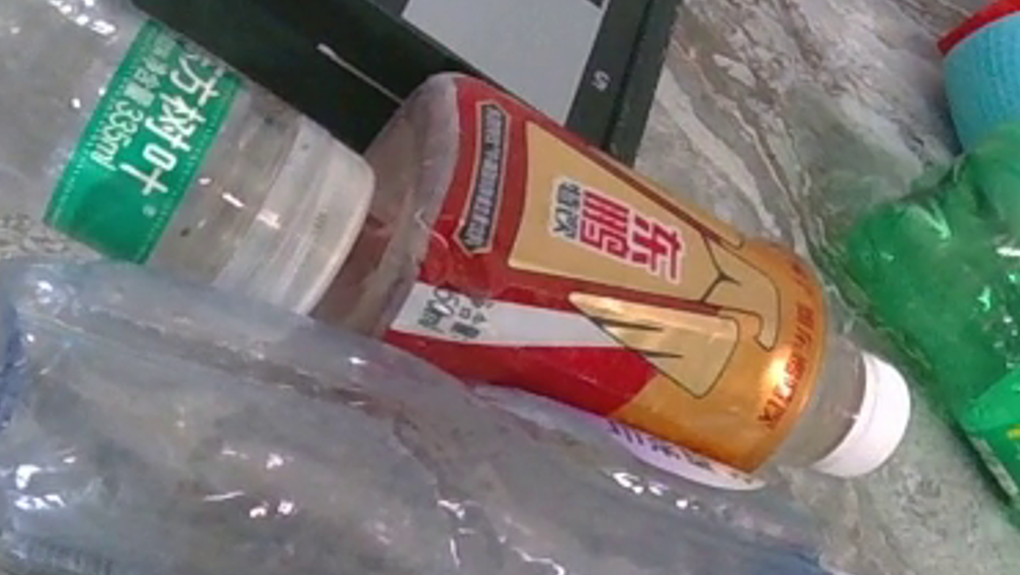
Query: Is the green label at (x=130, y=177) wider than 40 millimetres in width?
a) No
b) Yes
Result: a)
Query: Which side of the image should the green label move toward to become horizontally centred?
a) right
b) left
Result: a)
